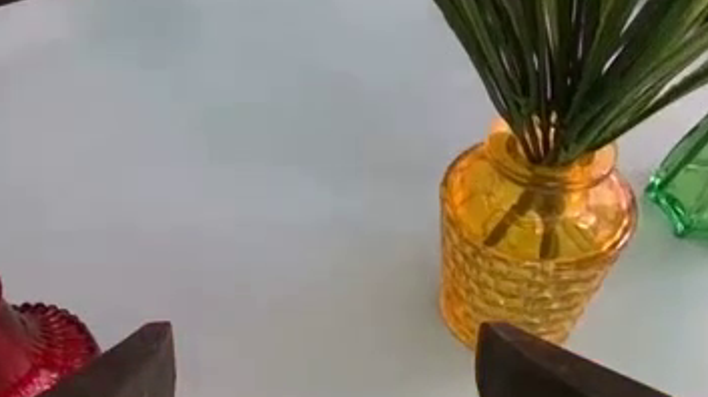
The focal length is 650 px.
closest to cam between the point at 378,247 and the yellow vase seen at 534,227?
yellow vase seen at 534,227
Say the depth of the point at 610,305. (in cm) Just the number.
31.6
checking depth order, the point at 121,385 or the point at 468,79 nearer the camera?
point at 121,385
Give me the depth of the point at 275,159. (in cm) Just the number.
38.8
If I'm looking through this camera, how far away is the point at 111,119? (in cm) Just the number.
41.8
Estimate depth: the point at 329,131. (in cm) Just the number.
40.6
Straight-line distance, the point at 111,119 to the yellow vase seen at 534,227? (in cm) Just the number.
29.2
